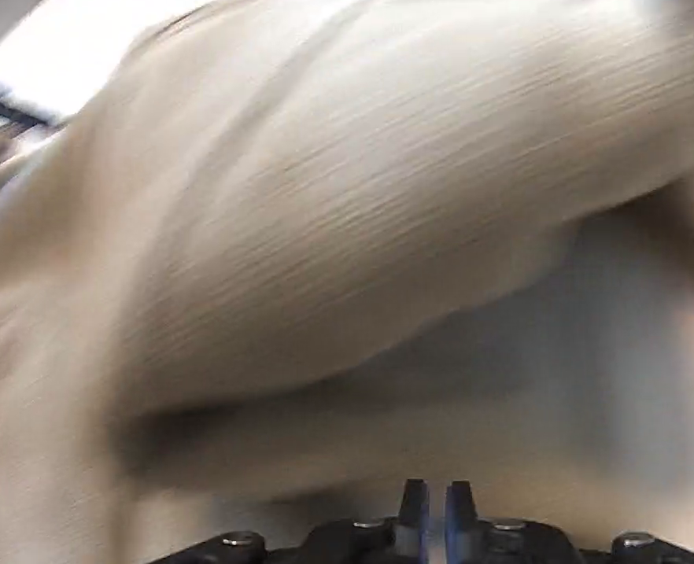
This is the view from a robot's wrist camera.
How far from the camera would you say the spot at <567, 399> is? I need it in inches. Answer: 9.2 in
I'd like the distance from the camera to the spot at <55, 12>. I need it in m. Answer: 0.951 m
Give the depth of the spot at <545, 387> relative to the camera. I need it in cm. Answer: 24.0 cm
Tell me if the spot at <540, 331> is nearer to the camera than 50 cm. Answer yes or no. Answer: yes
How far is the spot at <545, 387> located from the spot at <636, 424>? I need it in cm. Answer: 4.3 cm
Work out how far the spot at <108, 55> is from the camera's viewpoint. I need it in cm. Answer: 64.3 cm
